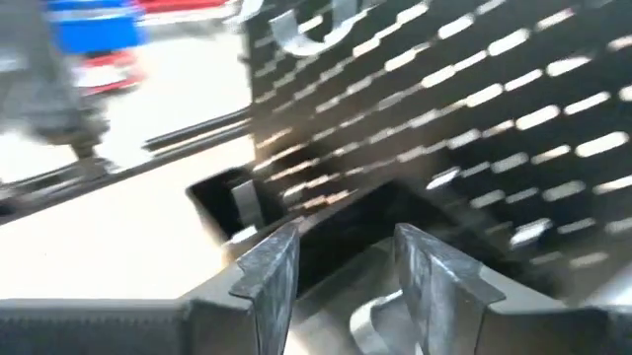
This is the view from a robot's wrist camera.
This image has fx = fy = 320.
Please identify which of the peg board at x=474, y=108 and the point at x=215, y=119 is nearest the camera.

the peg board at x=474, y=108

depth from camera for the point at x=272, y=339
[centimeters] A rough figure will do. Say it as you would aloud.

seven centimetres

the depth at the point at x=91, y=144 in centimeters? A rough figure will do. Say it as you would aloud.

fifty-two centimetres

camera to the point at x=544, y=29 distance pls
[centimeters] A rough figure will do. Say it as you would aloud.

thirteen centimetres

